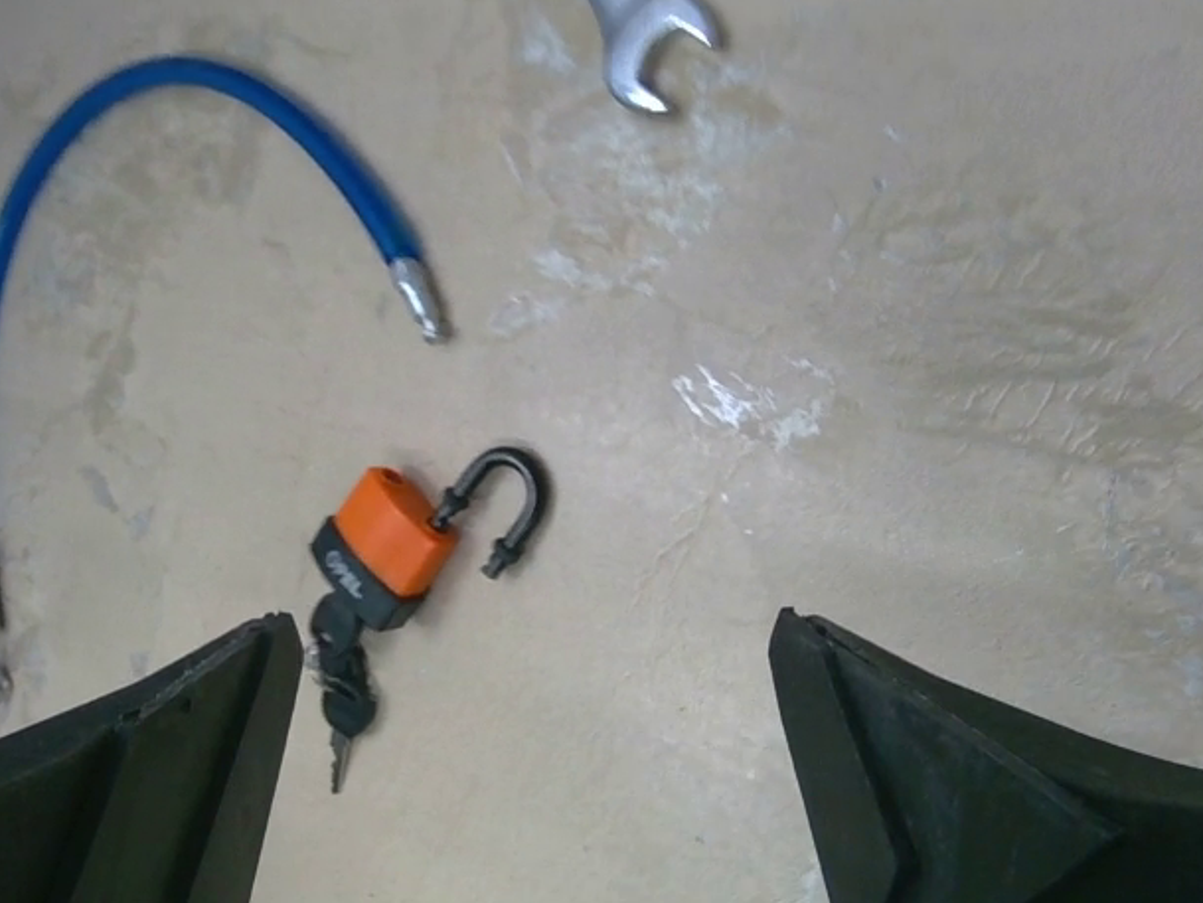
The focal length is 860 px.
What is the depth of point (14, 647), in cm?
49.8
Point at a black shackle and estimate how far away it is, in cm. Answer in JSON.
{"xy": [506, 457], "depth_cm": 28.5}
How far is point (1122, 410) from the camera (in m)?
0.194
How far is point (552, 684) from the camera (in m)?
0.285
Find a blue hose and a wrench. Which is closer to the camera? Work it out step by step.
Blue hose: pixel (174, 72), depth ≈ 38.8 cm
Wrench: pixel (641, 12), depth ≈ 25.6 cm
Depths: 25.6 < 38.8
Answer: wrench
